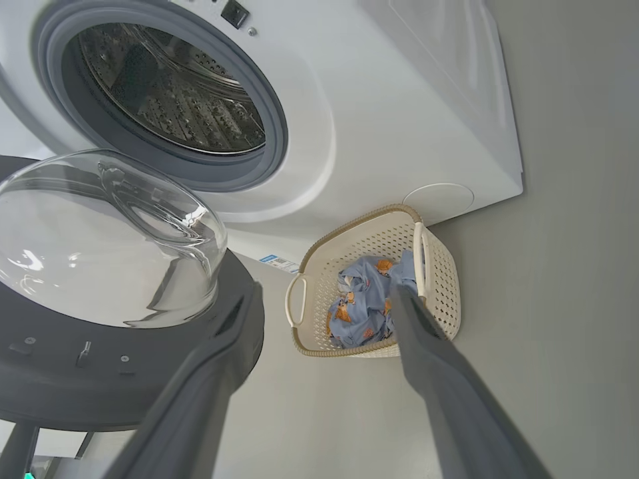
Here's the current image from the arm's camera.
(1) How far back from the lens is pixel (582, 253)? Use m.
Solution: The camera is 0.416 m from pixel (582, 253).
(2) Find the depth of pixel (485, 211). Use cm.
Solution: It's about 54.2 cm away.
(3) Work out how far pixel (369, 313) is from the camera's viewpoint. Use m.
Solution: 0.560 m from the camera.
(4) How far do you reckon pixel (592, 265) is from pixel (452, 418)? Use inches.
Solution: Around 17.9 in, point to point.
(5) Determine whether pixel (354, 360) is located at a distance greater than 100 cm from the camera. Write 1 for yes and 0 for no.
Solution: 0
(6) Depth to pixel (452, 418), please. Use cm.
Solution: That's 6.8 cm.
